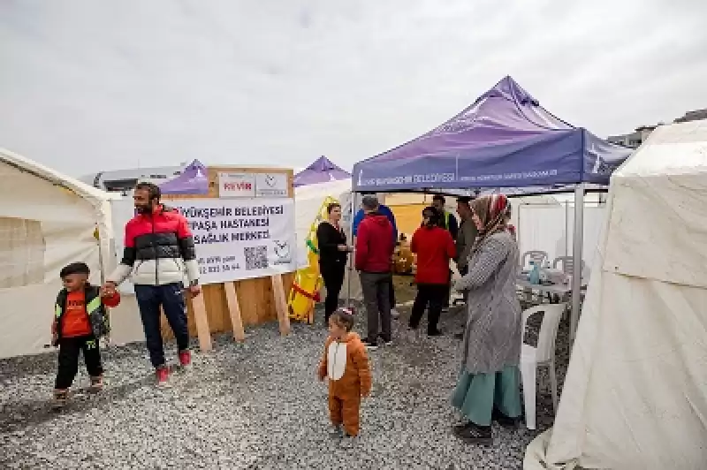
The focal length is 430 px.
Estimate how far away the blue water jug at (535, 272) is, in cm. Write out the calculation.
Opposite edges: (534, 261), (534, 284)
Real size ≈ 31.2 cm
Apparent size = 284 - 261 = 23 px
Depth = focal length × real size / apparent size = 430 × 31.2 / 23 = 583.3 cm
